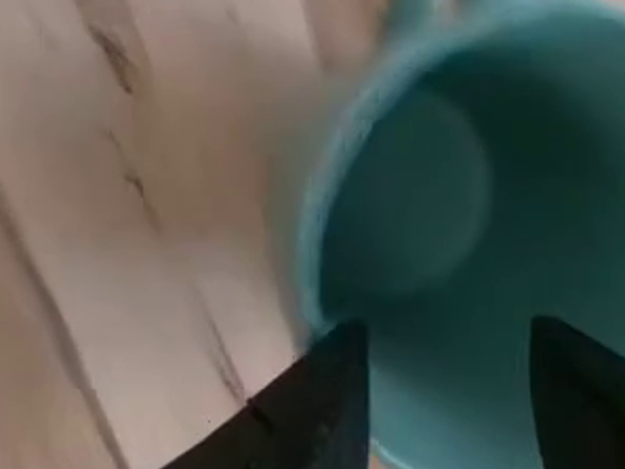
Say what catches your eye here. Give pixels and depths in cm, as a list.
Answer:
- green mug (527, 251): 18.2 cm

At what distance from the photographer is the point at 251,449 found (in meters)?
0.07

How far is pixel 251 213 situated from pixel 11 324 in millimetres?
70

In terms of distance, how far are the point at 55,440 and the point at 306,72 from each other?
0.412 feet

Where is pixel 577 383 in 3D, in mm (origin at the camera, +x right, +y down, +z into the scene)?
(32, 18, 80)

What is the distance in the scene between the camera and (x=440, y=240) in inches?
8.06

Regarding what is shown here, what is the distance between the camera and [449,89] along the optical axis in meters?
0.19

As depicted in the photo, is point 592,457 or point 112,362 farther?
point 112,362

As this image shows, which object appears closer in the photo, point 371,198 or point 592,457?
point 592,457

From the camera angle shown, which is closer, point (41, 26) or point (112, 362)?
point (41, 26)

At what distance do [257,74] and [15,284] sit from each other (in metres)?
0.09

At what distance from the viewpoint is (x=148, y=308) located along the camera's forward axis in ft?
0.65

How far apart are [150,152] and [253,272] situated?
0.146ft

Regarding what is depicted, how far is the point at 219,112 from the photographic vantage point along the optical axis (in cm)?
19.3

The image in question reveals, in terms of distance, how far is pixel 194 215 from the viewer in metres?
0.20

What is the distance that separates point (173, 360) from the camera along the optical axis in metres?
0.20

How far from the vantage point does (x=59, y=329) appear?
0.20 m

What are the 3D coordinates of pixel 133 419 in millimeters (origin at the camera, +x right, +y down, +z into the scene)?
(-51, 54, 204)
